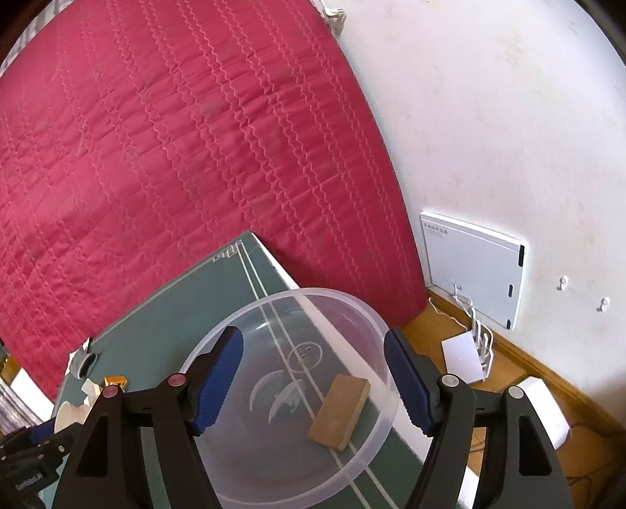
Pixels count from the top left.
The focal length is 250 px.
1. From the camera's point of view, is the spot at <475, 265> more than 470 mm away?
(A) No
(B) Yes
(B) Yes
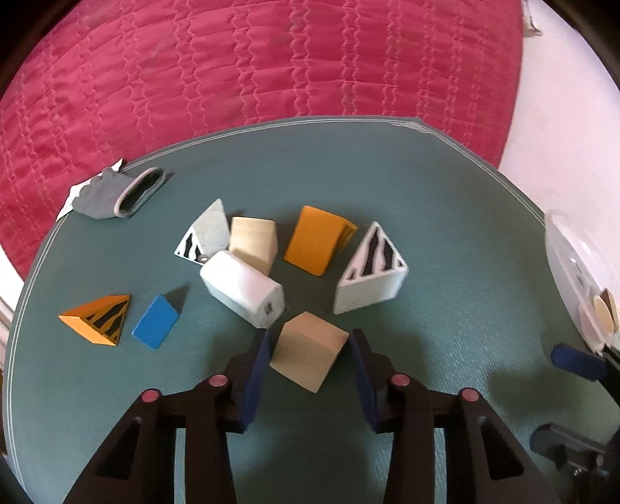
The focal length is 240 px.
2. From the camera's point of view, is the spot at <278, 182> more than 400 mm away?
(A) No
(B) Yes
(A) No
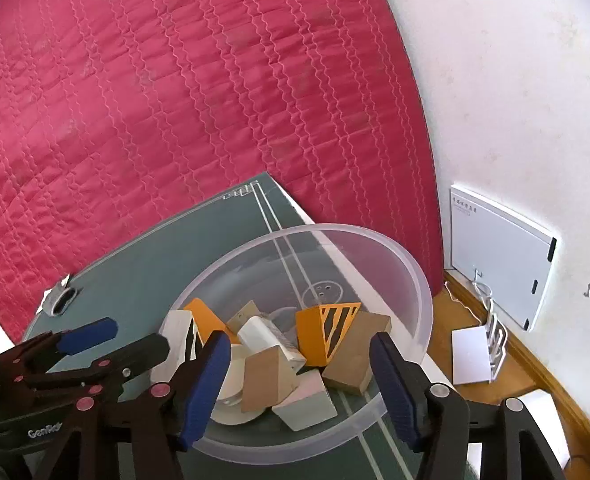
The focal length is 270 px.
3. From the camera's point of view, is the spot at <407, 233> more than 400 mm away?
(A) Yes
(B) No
(A) Yes
